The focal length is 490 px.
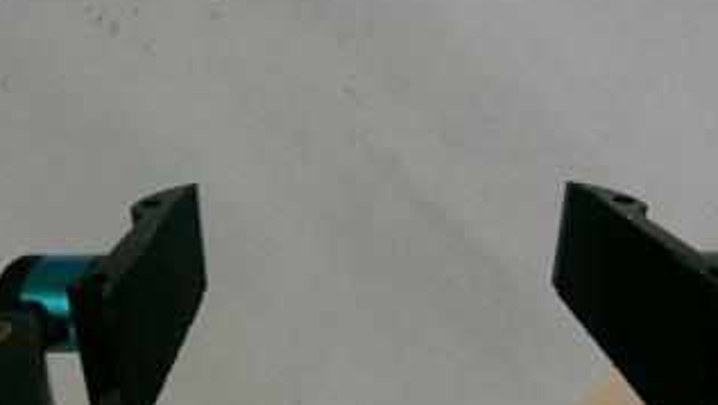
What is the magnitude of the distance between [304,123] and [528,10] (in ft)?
0.433

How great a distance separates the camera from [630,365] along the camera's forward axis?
3.45 inches

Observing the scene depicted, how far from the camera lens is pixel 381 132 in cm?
25.6

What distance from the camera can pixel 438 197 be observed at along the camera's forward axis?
254mm

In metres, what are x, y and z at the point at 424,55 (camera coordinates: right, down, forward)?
(0.034, -0.078, 0.259)

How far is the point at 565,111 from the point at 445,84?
62 mm

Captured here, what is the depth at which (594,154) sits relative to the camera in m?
0.255

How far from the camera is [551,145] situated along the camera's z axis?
0.837 feet

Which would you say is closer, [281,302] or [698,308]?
[698,308]

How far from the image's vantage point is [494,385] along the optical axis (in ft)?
0.814

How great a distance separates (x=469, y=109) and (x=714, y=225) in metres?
0.131

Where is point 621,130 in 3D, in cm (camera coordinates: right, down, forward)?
(13.3, -3.7, 25.6)

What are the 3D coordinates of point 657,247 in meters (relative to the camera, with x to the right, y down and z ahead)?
(0.047, 0.007, 0.080)

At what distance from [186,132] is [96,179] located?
0.055m

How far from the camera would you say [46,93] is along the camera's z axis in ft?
0.847

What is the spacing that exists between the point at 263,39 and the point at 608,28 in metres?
0.180

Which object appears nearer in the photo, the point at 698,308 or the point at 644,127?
the point at 698,308

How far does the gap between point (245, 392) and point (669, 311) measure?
215 mm

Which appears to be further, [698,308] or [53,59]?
[53,59]

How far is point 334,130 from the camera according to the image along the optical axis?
0.841ft

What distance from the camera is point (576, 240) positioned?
0.355ft
